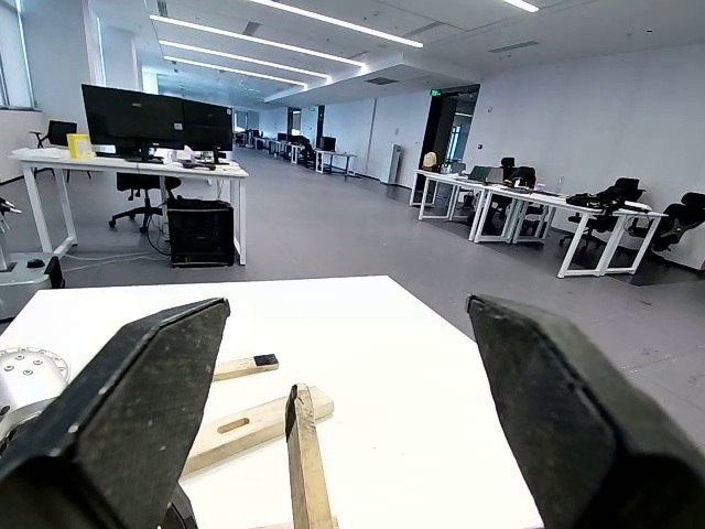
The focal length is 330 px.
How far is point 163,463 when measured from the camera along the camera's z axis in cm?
6.7

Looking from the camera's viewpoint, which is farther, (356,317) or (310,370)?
(356,317)

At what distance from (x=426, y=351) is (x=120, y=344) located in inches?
18.43

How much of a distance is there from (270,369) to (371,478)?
19.2cm

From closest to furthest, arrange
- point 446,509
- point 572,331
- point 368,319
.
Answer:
point 572,331 → point 446,509 → point 368,319

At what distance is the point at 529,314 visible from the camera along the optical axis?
0.071 m

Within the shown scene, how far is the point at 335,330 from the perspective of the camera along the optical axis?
537mm

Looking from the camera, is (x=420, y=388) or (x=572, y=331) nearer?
(x=572, y=331)

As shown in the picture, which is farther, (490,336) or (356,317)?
(356,317)

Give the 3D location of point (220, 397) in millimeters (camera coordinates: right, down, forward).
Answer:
(-148, 129, 390)

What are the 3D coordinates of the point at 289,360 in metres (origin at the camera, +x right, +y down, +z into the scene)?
(-0.081, 0.102, 0.458)

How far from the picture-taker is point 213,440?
1.020 ft

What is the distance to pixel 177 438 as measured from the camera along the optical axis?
0.236 feet

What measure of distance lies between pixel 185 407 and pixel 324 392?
33.1 centimetres

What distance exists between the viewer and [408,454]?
13.06 inches

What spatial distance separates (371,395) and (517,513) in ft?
0.584

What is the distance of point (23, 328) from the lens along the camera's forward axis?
1.625 ft

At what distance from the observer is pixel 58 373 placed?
0.412 m

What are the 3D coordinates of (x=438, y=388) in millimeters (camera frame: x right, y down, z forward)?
(115, 129, 423)

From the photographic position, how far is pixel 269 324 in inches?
21.42

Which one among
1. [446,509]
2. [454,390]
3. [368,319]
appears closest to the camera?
[446,509]

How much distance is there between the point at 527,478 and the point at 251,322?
1.698ft

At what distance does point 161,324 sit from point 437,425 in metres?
0.357
